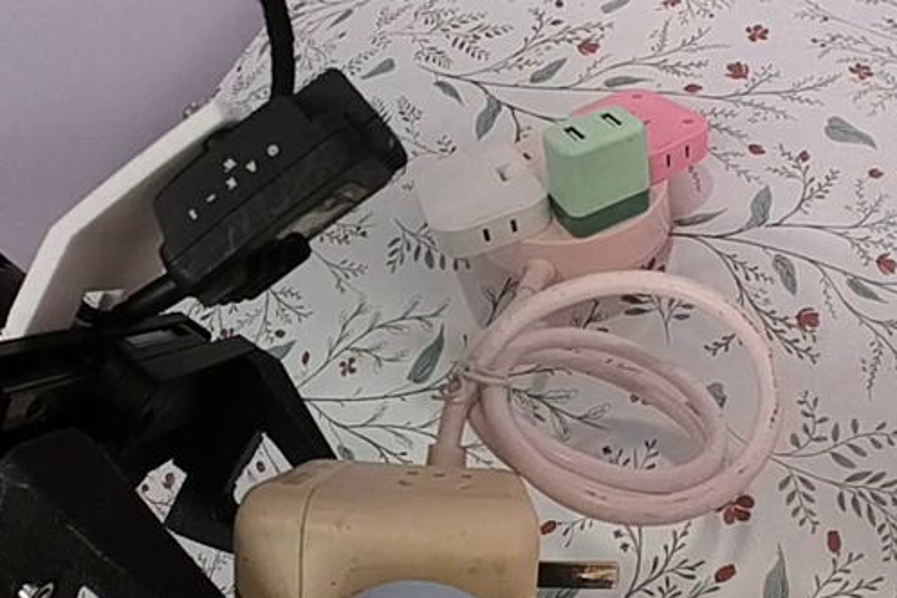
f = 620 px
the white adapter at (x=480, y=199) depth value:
267 mm
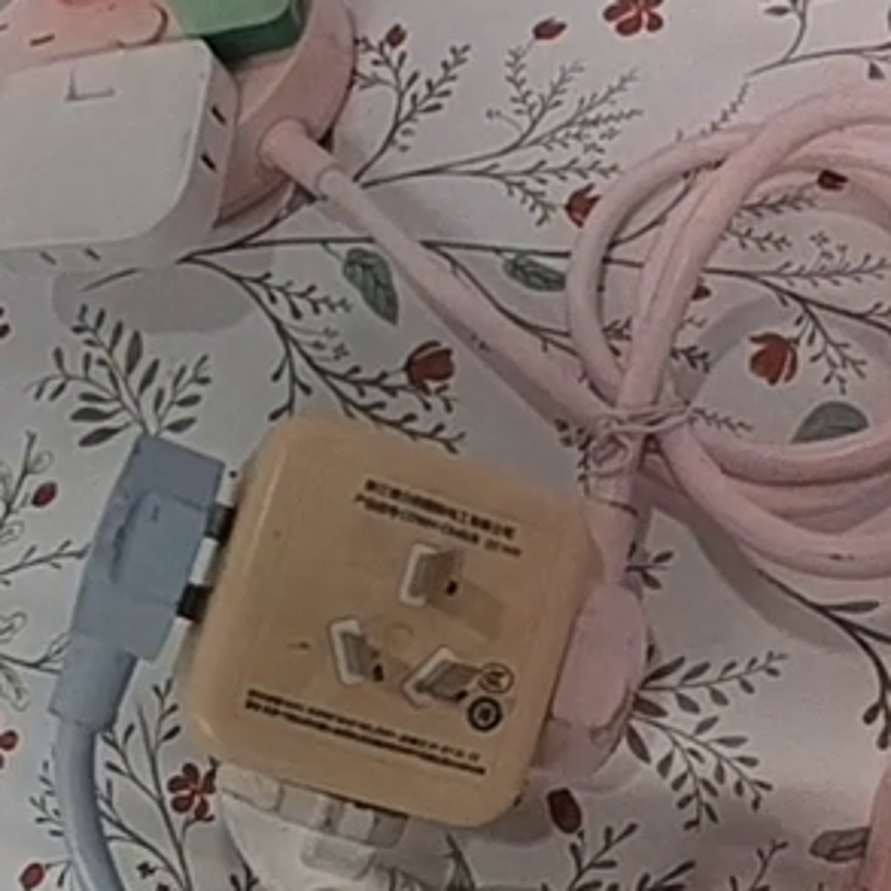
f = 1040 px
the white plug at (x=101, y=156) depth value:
228 mm
